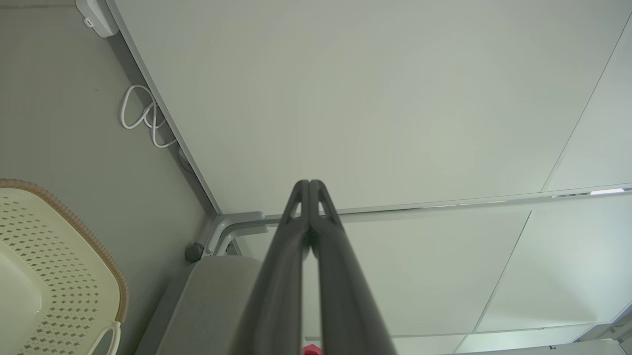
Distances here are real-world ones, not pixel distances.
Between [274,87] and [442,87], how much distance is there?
0.43 m

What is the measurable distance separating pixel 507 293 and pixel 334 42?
4.669 feet

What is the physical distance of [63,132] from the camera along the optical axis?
18.14 inches

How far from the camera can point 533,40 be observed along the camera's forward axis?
54.1 centimetres

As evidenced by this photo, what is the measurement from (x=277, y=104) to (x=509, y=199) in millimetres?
849

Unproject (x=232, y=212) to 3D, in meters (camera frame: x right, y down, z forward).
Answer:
(-0.311, 0.159, 0.896)

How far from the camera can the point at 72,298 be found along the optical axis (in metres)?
0.39

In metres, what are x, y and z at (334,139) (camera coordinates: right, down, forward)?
(0.052, -0.090, 0.708)

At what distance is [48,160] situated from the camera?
427 mm

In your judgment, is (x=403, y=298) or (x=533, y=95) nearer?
(x=533, y=95)

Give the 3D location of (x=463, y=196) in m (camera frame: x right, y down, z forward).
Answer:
(0.510, 0.092, 0.825)

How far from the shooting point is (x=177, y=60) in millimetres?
586

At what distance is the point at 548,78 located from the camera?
0.59 meters

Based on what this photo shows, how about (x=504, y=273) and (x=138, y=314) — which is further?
(x=504, y=273)

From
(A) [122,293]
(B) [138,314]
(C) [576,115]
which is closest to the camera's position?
(A) [122,293]

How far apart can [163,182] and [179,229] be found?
0.16 m

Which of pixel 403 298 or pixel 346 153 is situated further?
pixel 403 298

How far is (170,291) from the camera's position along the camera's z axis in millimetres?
673

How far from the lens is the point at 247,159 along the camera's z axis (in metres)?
0.76

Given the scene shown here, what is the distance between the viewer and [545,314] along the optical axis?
1.27 metres

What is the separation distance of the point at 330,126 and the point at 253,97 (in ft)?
0.73

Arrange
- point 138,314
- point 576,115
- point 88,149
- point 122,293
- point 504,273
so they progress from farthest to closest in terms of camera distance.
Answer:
point 504,273 > point 576,115 > point 138,314 > point 88,149 > point 122,293

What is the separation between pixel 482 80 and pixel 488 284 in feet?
3.30
